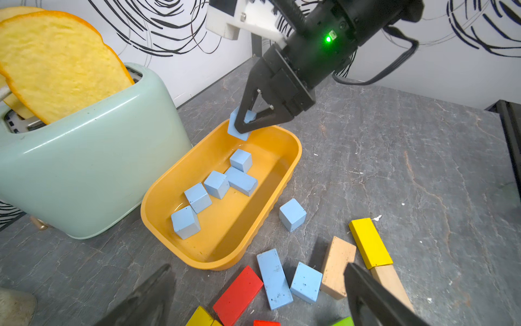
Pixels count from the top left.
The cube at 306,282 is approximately 0.03 m in width.
